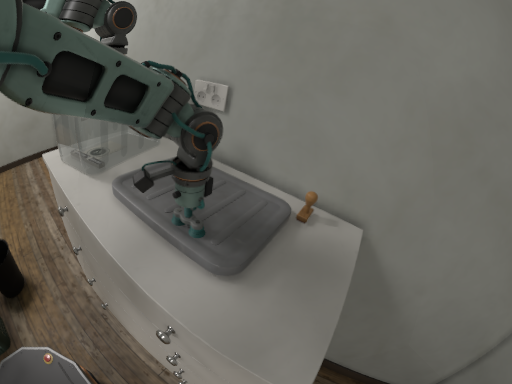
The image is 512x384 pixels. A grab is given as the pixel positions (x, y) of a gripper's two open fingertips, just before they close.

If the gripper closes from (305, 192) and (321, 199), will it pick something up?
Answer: No

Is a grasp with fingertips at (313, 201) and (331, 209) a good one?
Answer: No

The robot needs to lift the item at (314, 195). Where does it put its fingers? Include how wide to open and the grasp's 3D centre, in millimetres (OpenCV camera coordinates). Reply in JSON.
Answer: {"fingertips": [[300, 198], [318, 207]], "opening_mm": 50, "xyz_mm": [135, 27, 556]}

